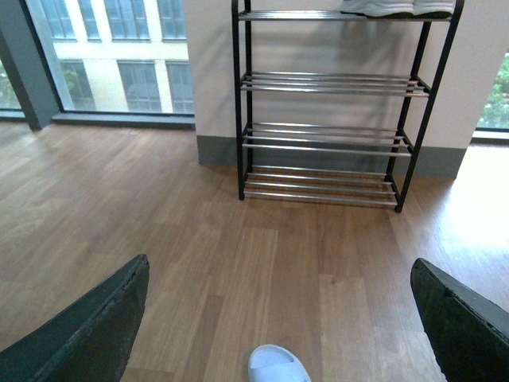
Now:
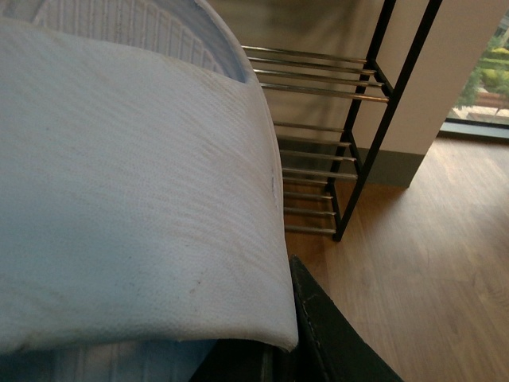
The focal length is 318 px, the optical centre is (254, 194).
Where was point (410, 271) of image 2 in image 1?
hidden
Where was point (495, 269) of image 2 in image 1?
out of view
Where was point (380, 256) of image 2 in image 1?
hidden
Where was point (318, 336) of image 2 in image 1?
on the gripper
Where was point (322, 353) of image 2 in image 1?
on the gripper
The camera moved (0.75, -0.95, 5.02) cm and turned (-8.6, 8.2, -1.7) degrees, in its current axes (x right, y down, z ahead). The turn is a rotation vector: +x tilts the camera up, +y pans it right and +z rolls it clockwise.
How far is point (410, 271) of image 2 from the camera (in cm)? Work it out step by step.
Same point in image 1: hidden, so can't triangulate
Depth by eye ~ 69.9 cm
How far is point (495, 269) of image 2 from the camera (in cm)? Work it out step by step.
Same point in image 1: out of view, so can't triangulate
Depth by eye ~ 72.8 cm
